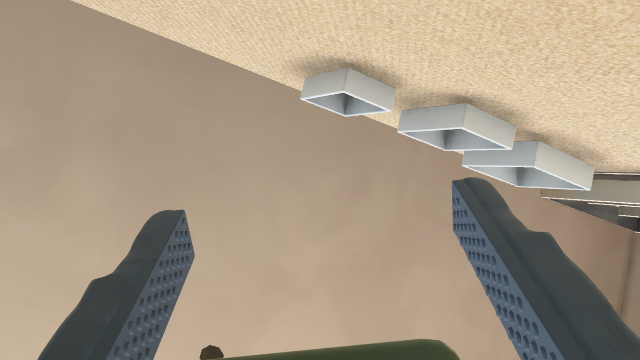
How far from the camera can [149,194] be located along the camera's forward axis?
1.427m

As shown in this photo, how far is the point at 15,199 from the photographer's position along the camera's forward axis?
126.2cm

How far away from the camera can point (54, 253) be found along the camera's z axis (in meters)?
1.310

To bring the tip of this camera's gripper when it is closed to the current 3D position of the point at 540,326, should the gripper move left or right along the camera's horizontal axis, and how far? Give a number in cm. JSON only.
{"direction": "right", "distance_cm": 4.0}

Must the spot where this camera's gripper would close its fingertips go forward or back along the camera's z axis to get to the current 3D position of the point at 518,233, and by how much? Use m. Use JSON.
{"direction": "back", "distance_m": 0.041}

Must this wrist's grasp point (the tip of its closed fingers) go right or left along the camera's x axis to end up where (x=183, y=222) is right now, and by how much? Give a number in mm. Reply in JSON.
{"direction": "left", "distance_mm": 40}

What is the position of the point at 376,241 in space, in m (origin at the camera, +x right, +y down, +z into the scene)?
(0.190, 0.207, 1.840)

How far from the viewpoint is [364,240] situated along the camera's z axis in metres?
1.813

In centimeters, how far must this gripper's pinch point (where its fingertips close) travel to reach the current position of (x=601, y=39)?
34.0

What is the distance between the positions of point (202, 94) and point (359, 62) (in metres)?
0.991

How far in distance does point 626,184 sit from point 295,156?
1018mm

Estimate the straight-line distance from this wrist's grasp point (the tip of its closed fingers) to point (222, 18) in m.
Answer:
0.423

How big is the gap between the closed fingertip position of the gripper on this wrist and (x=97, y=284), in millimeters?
67

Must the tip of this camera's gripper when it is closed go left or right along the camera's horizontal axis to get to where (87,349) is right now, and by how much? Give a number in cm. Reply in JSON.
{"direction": "left", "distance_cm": 4.5}

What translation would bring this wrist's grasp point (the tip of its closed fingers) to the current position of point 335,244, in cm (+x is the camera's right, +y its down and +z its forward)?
(5.0, 19.4, 158.2)

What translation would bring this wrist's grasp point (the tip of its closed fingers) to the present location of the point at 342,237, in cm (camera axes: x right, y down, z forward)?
(7.2, 17.3, 159.6)

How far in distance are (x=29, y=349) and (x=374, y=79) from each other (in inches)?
44.66

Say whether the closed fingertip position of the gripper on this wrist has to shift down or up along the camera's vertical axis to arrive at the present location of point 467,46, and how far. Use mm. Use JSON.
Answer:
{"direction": "up", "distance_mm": 128}

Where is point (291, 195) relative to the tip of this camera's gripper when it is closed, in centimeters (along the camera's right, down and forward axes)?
(-8.6, 3.5, 148.9)

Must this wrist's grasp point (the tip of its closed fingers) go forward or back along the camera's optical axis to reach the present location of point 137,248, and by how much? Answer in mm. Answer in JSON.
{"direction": "back", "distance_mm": 24}
